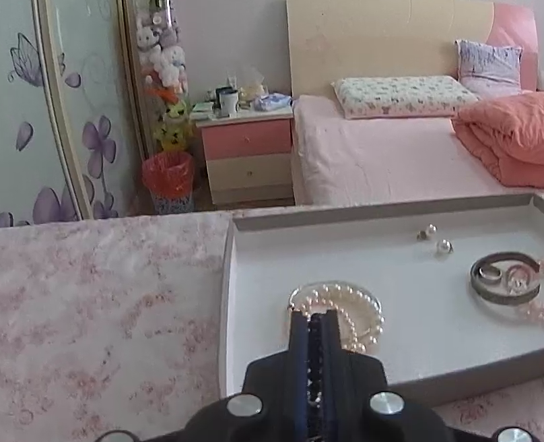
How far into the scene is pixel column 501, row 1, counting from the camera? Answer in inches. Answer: approx. 74.5 inches
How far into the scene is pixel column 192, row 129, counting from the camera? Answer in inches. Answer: approx. 80.4 inches
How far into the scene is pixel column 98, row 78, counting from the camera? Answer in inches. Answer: approx. 67.6 inches
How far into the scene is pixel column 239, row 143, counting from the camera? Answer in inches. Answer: approx. 77.6 inches
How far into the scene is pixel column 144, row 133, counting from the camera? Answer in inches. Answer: approx. 90.2 inches
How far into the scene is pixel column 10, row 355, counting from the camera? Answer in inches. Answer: approx. 11.1 inches
